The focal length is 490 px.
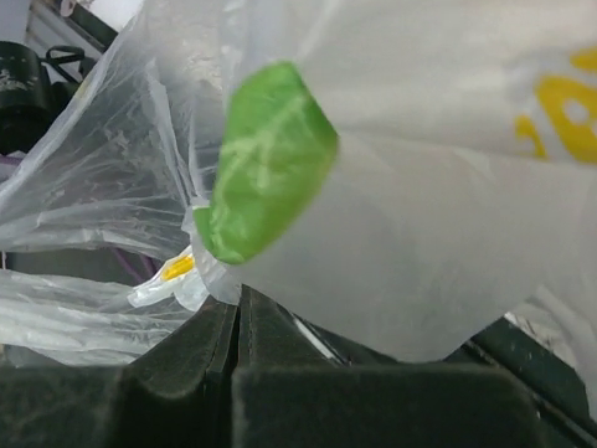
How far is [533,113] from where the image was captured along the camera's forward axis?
0.466 ft

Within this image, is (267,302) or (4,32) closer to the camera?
(267,302)

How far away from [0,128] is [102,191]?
0.952 feet

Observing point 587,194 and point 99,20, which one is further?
point 99,20

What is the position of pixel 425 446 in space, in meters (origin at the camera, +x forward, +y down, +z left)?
(0.031, 0.014, -0.008)

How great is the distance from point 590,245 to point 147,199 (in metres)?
0.140

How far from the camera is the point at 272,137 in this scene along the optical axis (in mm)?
104

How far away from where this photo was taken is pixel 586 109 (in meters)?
0.142

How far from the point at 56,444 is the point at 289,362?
5.3 centimetres

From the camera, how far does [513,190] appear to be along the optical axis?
148 mm

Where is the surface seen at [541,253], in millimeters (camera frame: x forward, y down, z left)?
(156, 9, -75)

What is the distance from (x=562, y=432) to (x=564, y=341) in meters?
0.044

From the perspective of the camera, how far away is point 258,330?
95mm

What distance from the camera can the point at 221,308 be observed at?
109 mm

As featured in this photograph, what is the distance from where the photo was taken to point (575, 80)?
14.3 cm

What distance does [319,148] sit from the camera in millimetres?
106

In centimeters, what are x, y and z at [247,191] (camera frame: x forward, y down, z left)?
(10.4, -0.7, 1.1)

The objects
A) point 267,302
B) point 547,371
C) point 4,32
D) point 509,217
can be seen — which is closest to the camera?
point 267,302

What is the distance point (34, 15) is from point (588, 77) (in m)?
0.701

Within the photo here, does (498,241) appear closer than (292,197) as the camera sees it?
No

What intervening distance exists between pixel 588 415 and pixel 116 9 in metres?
0.513

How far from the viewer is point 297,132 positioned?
0.104 metres

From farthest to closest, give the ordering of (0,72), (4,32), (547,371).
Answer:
(4,32)
(0,72)
(547,371)
